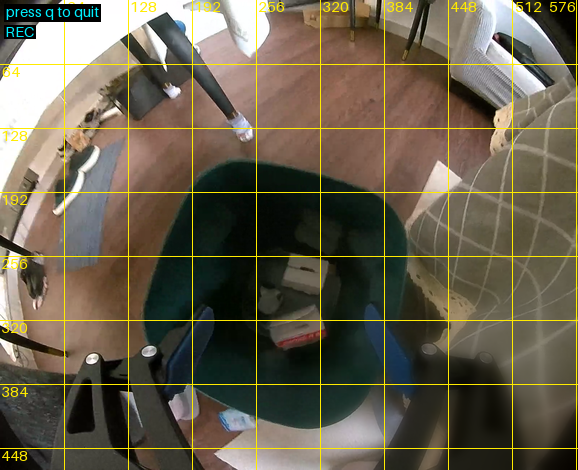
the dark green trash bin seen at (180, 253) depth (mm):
220
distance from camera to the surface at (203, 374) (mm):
184
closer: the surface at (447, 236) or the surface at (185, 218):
surface at (447, 236)
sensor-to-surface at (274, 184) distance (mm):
239
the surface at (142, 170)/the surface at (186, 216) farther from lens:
surface at (142, 170)
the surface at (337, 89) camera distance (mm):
627
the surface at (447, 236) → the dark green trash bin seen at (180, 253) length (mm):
263
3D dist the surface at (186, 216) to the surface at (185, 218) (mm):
3
